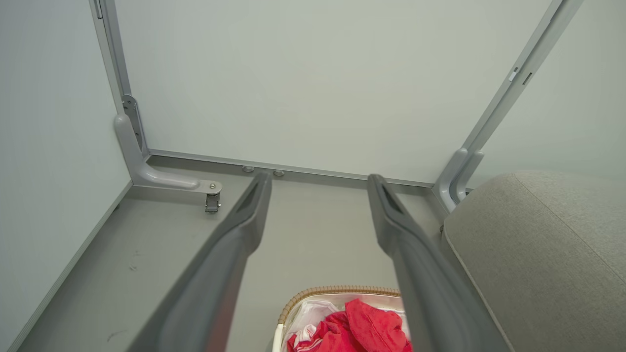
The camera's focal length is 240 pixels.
(1) Which is the more faraway one, point (x=524, y=206) or point (x=441, y=212)?
Solution: point (x=441, y=212)
(2) What's the depth to point (x=464, y=74)?
Solution: That's 65.7 cm.
(3) Which one is closer to the lens, point (x=299, y=241) or point (x=542, y=282), in this image?
Solution: Looks like point (x=542, y=282).
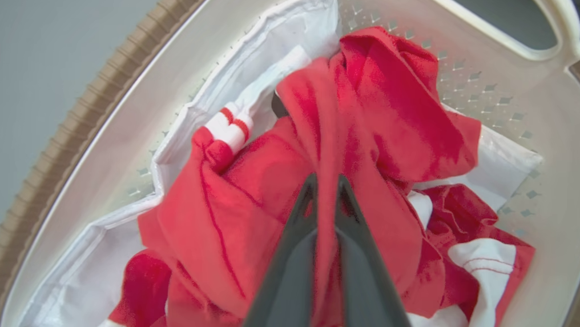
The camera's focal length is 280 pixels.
(4) Which is the more faraway one, point (x=512, y=172) or point (x=517, y=294)?
Solution: point (x=512, y=172)
(5) What's the depth to point (x=567, y=172)?
Solution: That's 13.0 cm.
(6) Which one is closer to the lens, point (x=120, y=137) or point (x=50, y=160), in this image?
Solution: Looks like point (x=50, y=160).
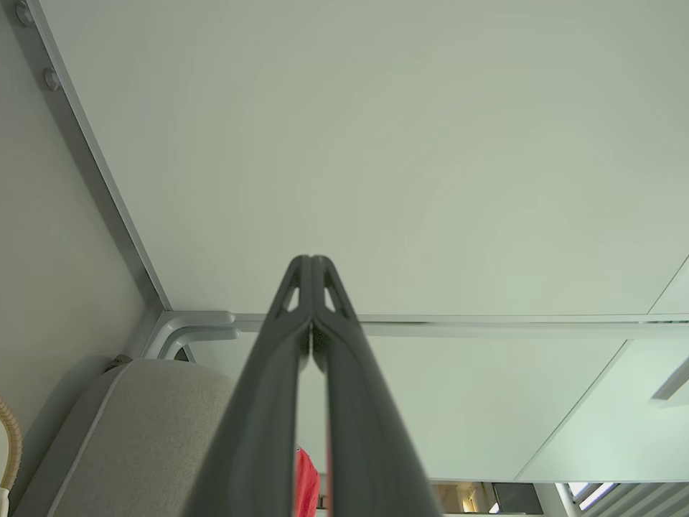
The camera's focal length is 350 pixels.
(7) Which is the more faraway one, point (x=405, y=177) or point (x=550, y=371)?
Solution: point (x=550, y=371)
(8) What's the depth to point (x=102, y=415)?
Solution: That's 58.5 cm.
(9) Which one is closer to the lens, point (x=1, y=212) or point (x=669, y=155), in this image?
Solution: Looks like point (x=1, y=212).
